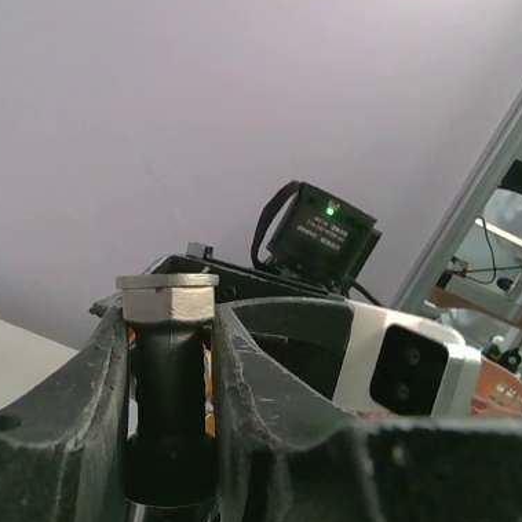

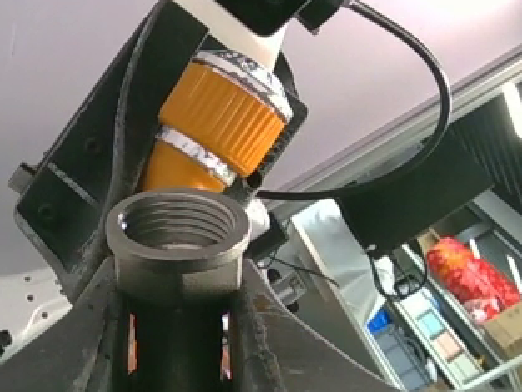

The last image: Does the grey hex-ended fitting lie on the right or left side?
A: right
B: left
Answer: B
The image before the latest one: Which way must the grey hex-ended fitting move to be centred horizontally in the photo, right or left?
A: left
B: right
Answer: B
